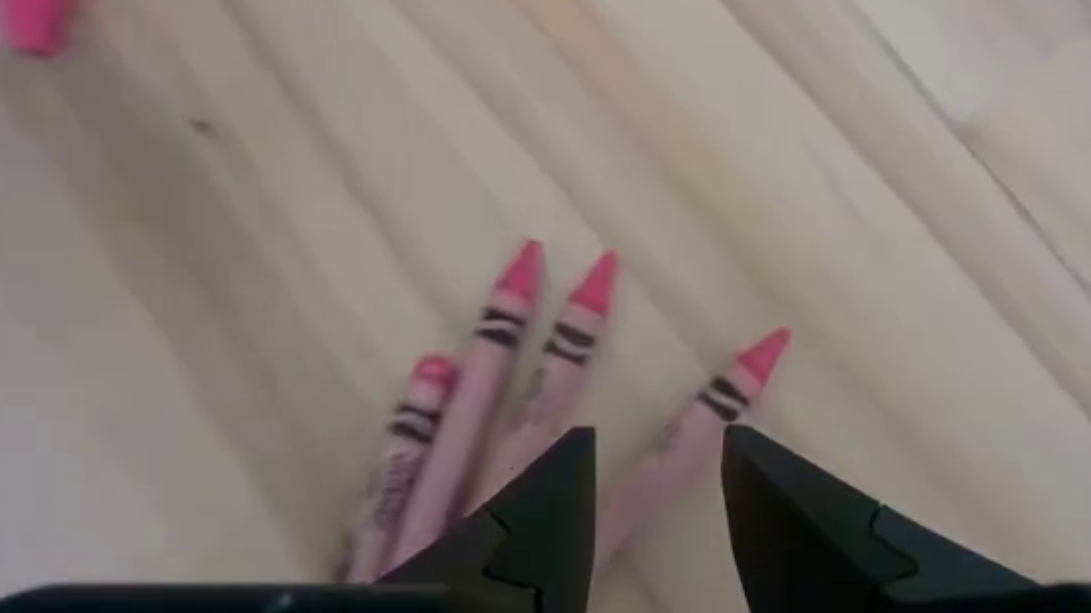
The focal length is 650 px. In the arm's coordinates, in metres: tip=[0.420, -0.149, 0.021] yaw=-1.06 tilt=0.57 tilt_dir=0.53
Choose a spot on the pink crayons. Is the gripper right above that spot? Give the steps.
Pink crayons: at (568, 365)
Going straight down, the gripper lands at: (661, 453)
Gap right in the picture ~ -0.019 m
Gap up in the picture ~ 0.017 m
Picture right, in the arm's axes = (cos(yaw), sin(yaw)) = (cos(-1.06), sin(-1.06)) = (0.489, -0.872)
Picture up, in the arm's axes = (-sin(yaw), cos(yaw)) = (0.872, 0.489)
Move = gap right * picture right + gap up * picture up = -0.019 * (0.489, -0.872) + 0.017 * (0.872, 0.489) = (0.006, 0.025) m
Goal = tip + move = (0.420, -0.149) + (0.006, 0.025) = (0.426, -0.124) m
Distance to move = sqrt(0.006**2 + 0.025**2) = 0.026 m
Lined up (within 0.02 m)? 0.026 >= 0.02, so no
